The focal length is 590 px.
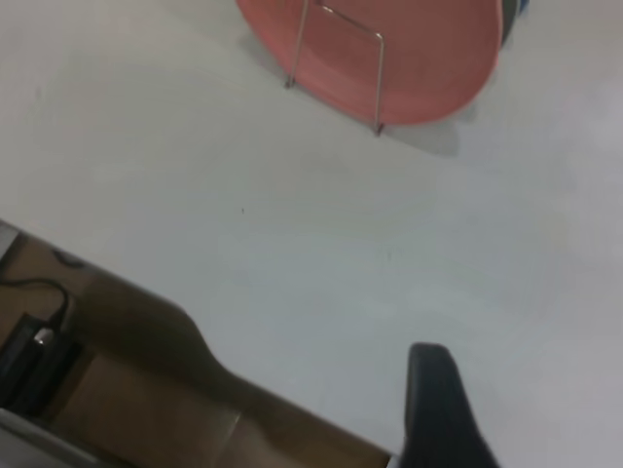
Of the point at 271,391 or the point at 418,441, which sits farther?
the point at 271,391

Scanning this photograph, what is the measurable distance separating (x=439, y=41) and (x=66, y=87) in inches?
11.59

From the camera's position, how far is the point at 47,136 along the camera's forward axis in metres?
0.467

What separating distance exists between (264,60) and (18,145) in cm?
20.5

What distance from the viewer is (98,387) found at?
3.694ft

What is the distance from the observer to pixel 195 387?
1.122 m

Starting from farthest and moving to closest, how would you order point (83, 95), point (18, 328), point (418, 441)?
point (18, 328)
point (83, 95)
point (418, 441)

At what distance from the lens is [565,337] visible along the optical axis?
0.424m

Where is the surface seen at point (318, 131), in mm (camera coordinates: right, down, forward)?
(10, -87, 475)

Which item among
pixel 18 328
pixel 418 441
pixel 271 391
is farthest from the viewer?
pixel 18 328

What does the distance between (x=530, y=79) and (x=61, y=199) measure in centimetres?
38.7

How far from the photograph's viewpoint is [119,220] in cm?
44.5

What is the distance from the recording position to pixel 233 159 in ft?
1.524

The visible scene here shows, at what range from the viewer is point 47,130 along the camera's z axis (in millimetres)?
469

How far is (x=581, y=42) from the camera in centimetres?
51.0

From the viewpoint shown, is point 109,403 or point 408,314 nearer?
point 408,314

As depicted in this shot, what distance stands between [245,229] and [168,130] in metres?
0.105

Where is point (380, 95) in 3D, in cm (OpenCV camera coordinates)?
(5.7, -11.1, 45.7)

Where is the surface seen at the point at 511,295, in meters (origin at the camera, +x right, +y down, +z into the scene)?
(0.149, 0.041, 0.433)

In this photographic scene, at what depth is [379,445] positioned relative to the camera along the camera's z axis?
394 millimetres

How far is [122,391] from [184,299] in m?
0.783

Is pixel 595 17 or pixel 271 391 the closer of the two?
pixel 271 391

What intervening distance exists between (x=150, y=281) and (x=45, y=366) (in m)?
0.798
